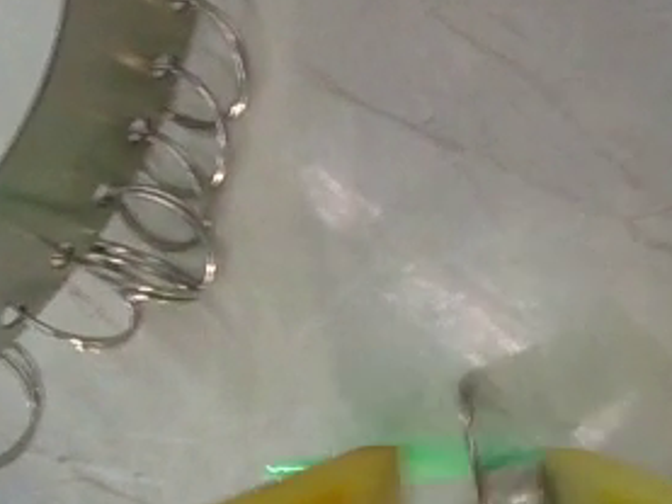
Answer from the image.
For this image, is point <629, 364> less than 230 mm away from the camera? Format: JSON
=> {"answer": true}
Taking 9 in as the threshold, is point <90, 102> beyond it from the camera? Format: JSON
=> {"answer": false}
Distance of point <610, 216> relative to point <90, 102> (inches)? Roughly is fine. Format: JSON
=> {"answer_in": 3}
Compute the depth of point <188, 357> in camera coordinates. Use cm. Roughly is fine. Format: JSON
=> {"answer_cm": 17}
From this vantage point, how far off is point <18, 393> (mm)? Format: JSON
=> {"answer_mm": 198}
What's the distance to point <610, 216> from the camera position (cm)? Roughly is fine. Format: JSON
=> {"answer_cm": 13}
